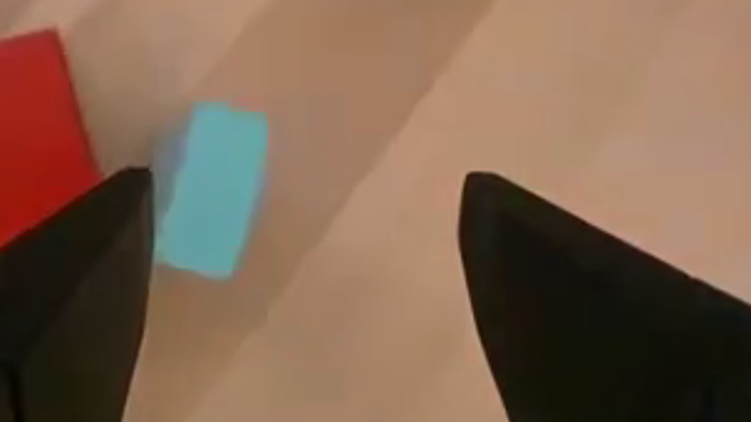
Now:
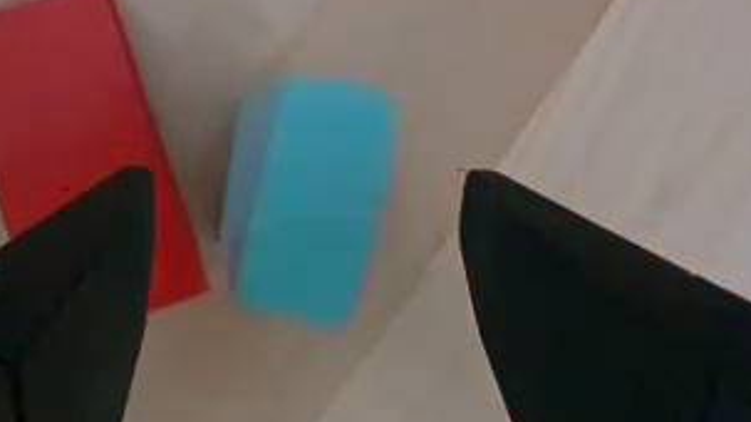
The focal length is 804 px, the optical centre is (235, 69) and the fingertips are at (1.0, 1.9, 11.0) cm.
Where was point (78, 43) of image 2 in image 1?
[33, 78]
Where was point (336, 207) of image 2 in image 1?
[231, 203]
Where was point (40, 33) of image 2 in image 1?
[4, 69]
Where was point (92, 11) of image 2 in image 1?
[45, 54]
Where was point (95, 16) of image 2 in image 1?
[47, 59]
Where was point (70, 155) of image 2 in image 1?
[25, 164]
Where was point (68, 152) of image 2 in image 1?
[23, 162]
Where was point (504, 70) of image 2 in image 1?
[363, 114]
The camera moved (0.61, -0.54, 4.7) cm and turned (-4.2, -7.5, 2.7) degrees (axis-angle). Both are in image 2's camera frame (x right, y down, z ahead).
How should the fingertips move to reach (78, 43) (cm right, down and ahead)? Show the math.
Same point in image 1: (33, 78)
Lens distortion: small
Without the rotation = (33, 78) rotated by (4.2, 7.5, -2.7) degrees = (141, 26)
Disparity in x = 141 - 78 = 63 px
Pixels from centre = 141 - 235 = -94 px
Depth = (focal length · move right - pixels from centre · move ahead) / disparity = (804 · 0.61 - (-94) · 4.7) / 63 = (490.44 - (-441.8)) / 63 = 932.24 / 63 = 14.8 cm
Right of the camera = (x - centre x) · depth / focal length = (78 - 235) · 14.8 / 804 = -2.9 cm
Down from the camera = (y - centre y) · depth / focal length = (43 - 69) · 14.8 / 804 = -0.5 cm
From the fingertips = (right, down, depth) - fingertips = (-2.9, -0.5, 14.8) - (1.0, 1.9, 11.0) = (-3.9, -2.4, 3.8) cm
Would closing now pinch that exact spot? no
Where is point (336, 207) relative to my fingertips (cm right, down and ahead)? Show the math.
Same point in image 1: (231, 203)
Lens distortion: small
Without the rotation = (231, 203) rotated by (4.2, 7.5, -2.7) degrees = (341, 141)
Disparity in y = 141 - 207 = -66 px
Pixels from centre = 141 - 69 = 72 px
Depth = (focal length · move down - pixels from centre · move ahead) / disparity = (804 · (-0.54) - 72 · 4.7) / (-66) = (-434.16 - 338.4) / (-66) = -772.56 / (-66) = 11.7 cm
Right of the camera = (x - centre x) · depth / focal length = (336 - 235) · 11.7 / 804 = 1.5 cm
Down from the camera = (y - centre y) · depth / focal length = (207 - 69) · 11.7 / 804 = 2.0 cm
From the fingertips = (right, down, depth) - fingertips = (1.5, 2.0, 11.7) - (1.0, 1.9, 11.0) = (0.5, 0.1, 0.7) cm
Would closing now pinch that exact spot? maybe
